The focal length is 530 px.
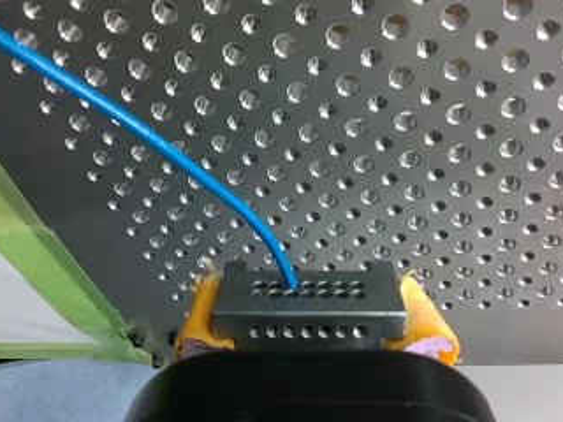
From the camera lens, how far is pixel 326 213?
25.9cm

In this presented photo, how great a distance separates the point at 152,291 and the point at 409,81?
20.6 centimetres

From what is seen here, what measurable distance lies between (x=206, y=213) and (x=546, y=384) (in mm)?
250

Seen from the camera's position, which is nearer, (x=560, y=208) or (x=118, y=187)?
(x=560, y=208)

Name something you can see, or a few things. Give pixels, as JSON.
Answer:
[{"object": "blue cable", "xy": [153, 139]}, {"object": "dark connector", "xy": [308, 305]}]

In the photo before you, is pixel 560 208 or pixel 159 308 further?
pixel 159 308

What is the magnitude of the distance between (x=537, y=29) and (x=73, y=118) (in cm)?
19.0

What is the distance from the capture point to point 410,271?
28.2cm

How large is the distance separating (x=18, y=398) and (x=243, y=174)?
0.34 meters

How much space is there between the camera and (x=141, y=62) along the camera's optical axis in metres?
0.21

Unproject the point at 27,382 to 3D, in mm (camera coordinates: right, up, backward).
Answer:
(-213, -144, -449)

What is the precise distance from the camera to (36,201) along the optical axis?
0.28m

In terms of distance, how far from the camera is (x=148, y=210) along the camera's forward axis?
0.905ft

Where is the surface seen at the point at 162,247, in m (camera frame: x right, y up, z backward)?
(-0.066, -0.020, -0.297)

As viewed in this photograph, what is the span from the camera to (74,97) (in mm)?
231

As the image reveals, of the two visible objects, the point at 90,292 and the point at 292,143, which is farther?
the point at 90,292

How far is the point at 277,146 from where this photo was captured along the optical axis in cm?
23.4

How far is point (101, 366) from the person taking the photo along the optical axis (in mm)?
442
